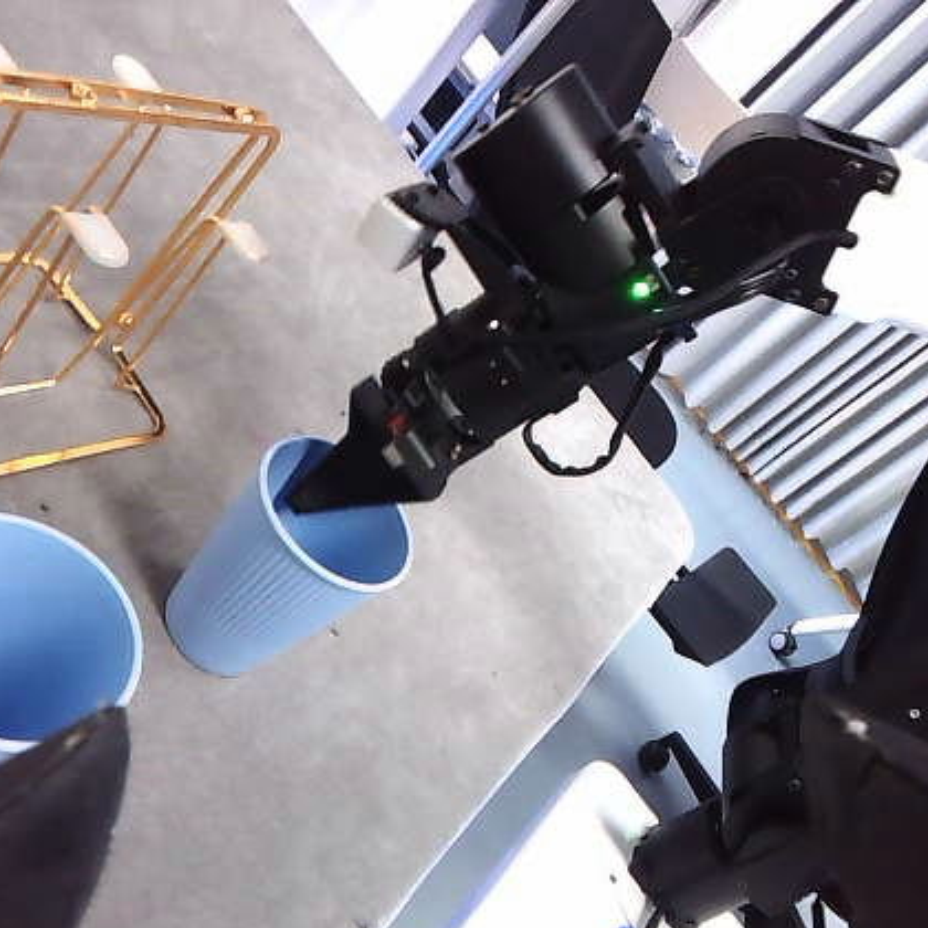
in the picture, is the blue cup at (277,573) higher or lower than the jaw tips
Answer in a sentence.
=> The blue cup at (277,573) is higher in the picture.
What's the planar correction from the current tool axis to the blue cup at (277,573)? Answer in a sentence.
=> Aligning the claw with the blue cup at (277,573) in the tool frame takes 7.9 cm to the left and 9.0 cm down.
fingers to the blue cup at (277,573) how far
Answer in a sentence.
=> From the end effector fingertips to the blue cup at (277,573) it is 29.3 cm.
